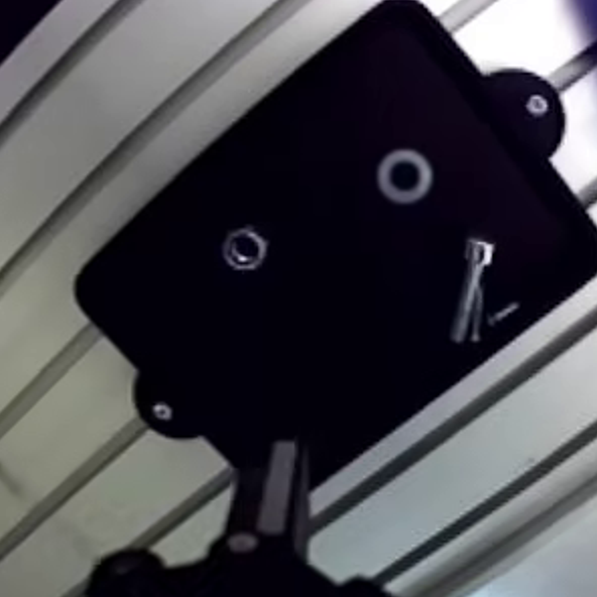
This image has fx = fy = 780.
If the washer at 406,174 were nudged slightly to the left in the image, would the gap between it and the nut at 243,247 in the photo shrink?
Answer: Yes.
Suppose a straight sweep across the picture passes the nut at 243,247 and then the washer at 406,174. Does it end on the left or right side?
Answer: Right.
